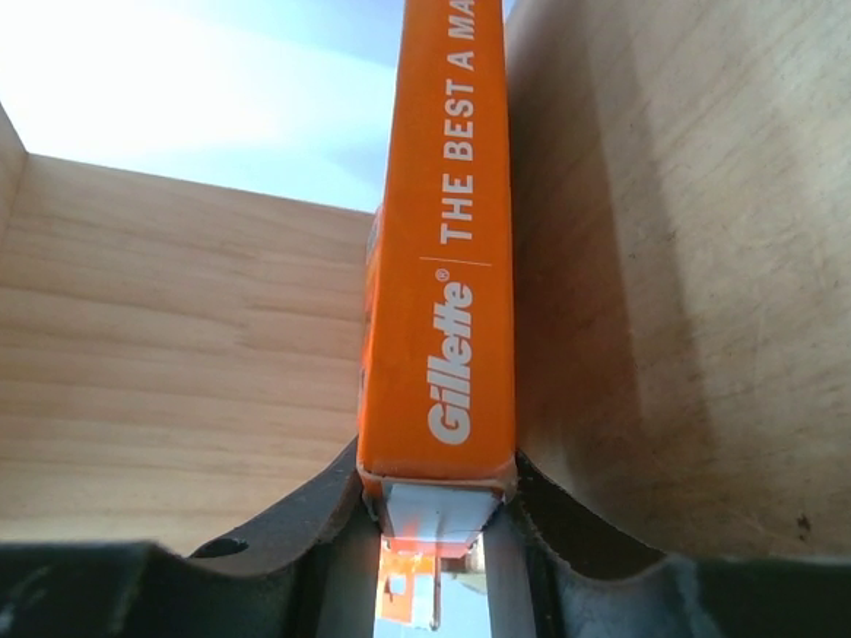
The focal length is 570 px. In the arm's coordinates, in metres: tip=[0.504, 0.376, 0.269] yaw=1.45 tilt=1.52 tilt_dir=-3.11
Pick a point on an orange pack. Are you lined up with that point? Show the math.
Orange pack: pixel (438, 358)
Going straight down, the gripper lands at: (537, 445)
Error right in the picture ≈ 0.056 m (measured in the arm's xy plane; from this camera angle, the point appears left of the landing spot)
Error up in the picture ≈ -0.012 m (measured in the arm's xy plane; from this camera angle, the point appears above the landing spot)
Picture right, in the arm's axes = (cos(yaw), sin(yaw)) = (cos(1.45), sin(1.45)) = (0.121, 0.993)
Picture up, in the arm's axes = (-sin(yaw), cos(yaw)) = (-0.993, 0.121)
Move = error right × picture right + error up × picture up = 0.056 × (0.121, 0.993) + (-0.012) × (-0.993, 0.121) = (0.019, 0.054) m
New position = tip + move = (0.504, 0.376) + (0.019, 0.054) = (0.523, 0.430) m
Length of the move = √(0.019² + 0.054²) = 0.057 m
Lined up (within 0.02 m)? 0.057 ≥ 0.02, so no
